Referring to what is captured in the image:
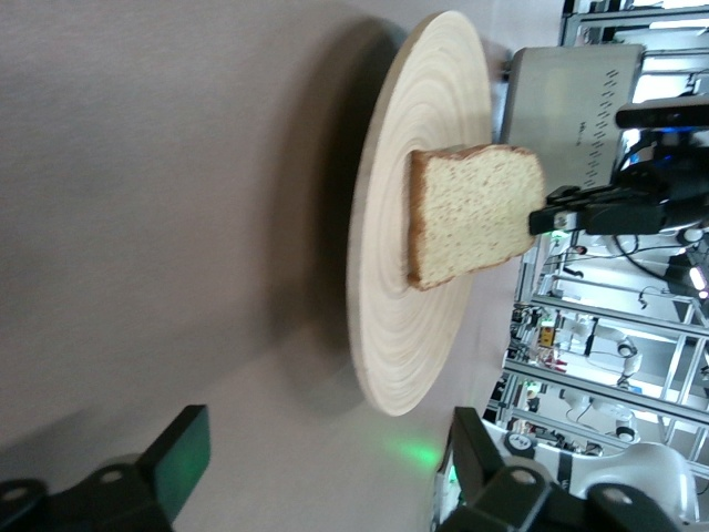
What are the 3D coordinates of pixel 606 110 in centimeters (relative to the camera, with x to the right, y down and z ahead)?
(34.0, -22.0, 58.3)

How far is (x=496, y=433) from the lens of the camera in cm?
79.7

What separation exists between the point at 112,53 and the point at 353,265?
13.0 cm

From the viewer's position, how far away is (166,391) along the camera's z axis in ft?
0.59

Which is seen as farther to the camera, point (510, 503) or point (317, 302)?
point (317, 302)

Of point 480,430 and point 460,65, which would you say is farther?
point 460,65

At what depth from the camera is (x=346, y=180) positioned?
27.9 centimetres

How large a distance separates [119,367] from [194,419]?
0.04 meters

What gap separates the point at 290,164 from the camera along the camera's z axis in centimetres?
22.5

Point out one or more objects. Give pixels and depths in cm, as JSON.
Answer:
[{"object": "plate", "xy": [388, 333], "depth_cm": 33.6}]

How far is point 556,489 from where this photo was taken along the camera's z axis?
106mm

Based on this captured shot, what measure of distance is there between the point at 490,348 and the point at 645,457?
15.63 inches

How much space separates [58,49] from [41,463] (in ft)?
0.42

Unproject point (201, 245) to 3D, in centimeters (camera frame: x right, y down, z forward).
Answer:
(-6.6, -1.1, 18.1)

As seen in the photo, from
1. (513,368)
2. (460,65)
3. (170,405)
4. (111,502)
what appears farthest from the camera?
(513,368)

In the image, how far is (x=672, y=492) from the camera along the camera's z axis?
68.7cm

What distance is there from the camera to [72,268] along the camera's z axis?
13.6 cm

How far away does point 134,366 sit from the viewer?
163 millimetres
